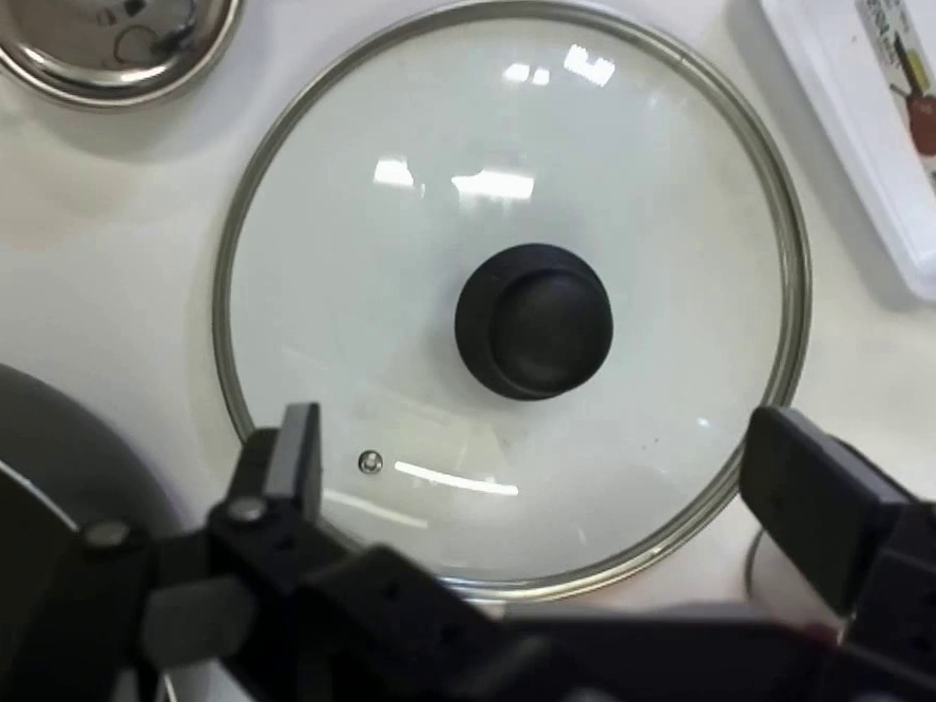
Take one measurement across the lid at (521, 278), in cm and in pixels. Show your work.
True size ~ 24.9 cm
Endpoints: (365, 539), (666, 37)
Size in pixels = sqrt((666 - 365)**2 + (539 - 37)**2) = 585 px
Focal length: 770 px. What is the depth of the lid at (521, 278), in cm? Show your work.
Distance from the camera = focal length * true size / size in pixels = 770 * 24.9 / 585 = 32.8 cm
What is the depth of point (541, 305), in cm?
28.6
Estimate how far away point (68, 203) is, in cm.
31.2
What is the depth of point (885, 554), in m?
0.10
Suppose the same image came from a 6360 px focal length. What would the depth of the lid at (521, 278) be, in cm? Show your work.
Distance from the camera = focal length * true size / size in pixels = 6360 * 24.9 / 585 = 270.7 cm
